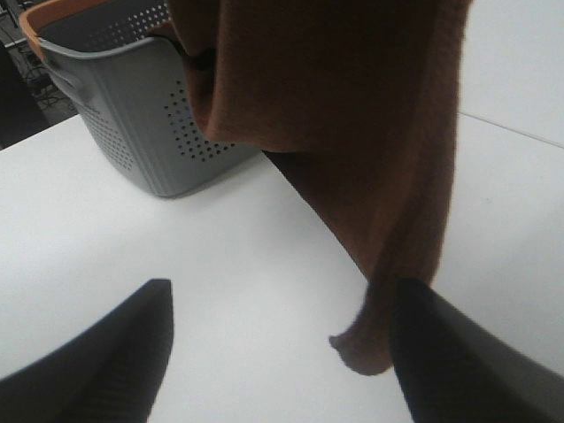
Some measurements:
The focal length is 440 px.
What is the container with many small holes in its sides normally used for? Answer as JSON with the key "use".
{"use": "holding or storing items such as laundry"}

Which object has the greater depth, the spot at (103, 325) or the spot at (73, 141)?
spot at (73, 141)

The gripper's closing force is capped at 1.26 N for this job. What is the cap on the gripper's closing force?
1.26 N

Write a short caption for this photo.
Brown cloth above a white table

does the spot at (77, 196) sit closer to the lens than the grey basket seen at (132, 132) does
no

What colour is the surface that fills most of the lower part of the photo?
White

